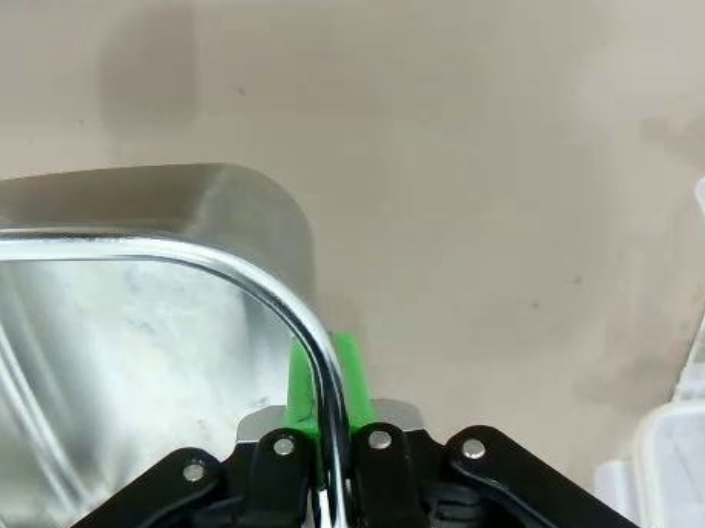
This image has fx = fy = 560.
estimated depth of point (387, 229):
26.0 cm
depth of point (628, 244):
25.6 cm
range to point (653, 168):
23.6 cm
